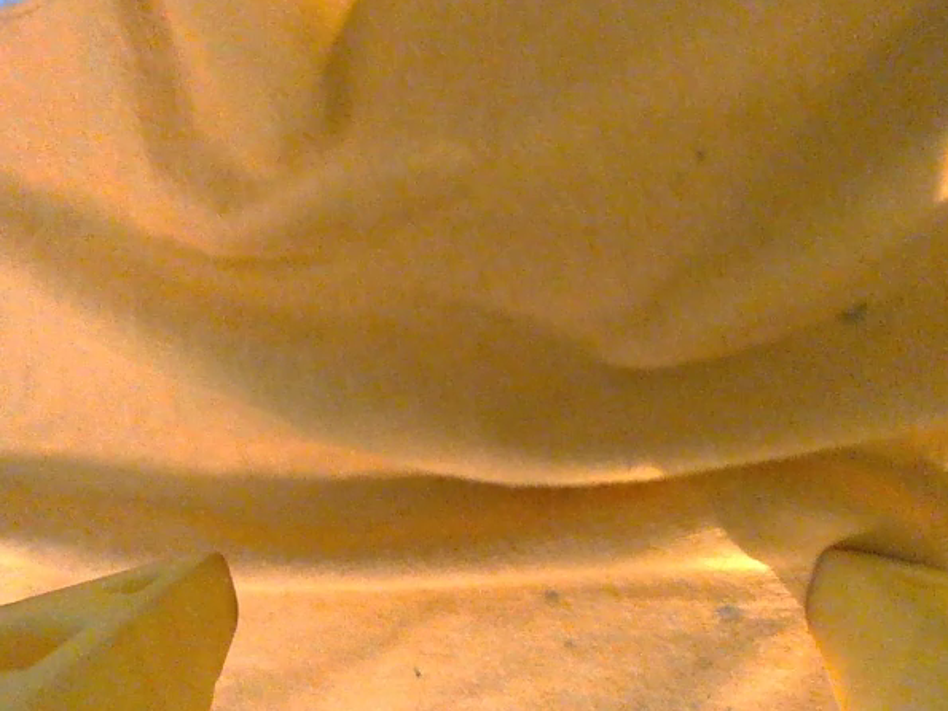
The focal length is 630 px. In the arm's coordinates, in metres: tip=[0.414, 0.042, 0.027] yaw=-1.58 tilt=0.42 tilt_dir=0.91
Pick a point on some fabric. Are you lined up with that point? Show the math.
Fabric: pixel (515, 306)
Where the gripper would land: (547, 544)
Offset right in the image ≈ -0.006 m
Offset up in the image ≈ 0.040 m
Image right, in the arm's axes = (cos(yaw), sin(yaw)) = (cos(-1.58), sin(-1.58)) = (-0.009, -1.000)
Image up, in the arm's axes = (-sin(yaw), cos(yaw)) = (1.000, -0.009)
Move = offset right × image right + offset up × image up = -0.006 × (-0.009, -1.000) + 0.040 × (1.000, -0.009) = (0.040, 0.006) m
Target = tip + move = (0.414, 0.042) + (0.040, 0.006) = (0.454, 0.048) m
Distance to move = √(0.040² + 0.006²) = 0.040 m
Lined up (within 0.02 m)? 0.040 ≥ 0.02, so no
